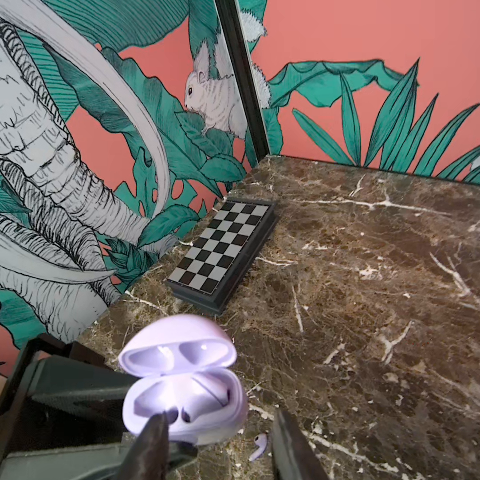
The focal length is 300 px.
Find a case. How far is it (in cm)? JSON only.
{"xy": [186, 386], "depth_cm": 11.5}
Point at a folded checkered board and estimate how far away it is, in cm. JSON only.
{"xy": [221, 249], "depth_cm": 58.2}
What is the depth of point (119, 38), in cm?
54.2
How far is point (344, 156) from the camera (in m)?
0.70
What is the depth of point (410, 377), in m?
0.37
